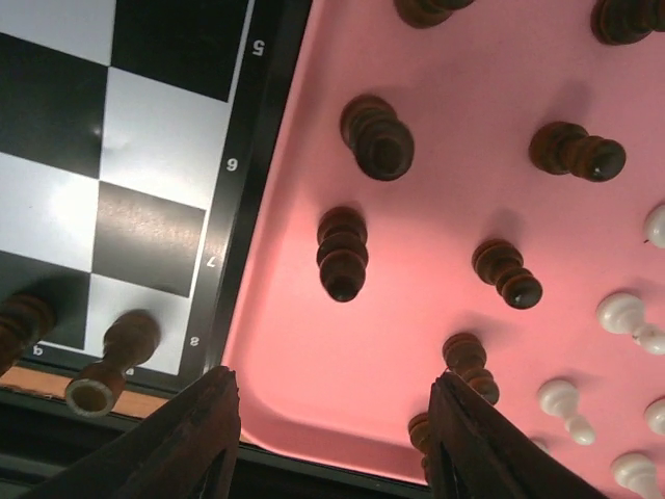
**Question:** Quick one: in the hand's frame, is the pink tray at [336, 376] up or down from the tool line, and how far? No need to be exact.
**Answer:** Move the gripper 5 centimeters down.

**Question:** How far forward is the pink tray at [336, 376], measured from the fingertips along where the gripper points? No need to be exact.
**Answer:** The pink tray: 5 centimeters.

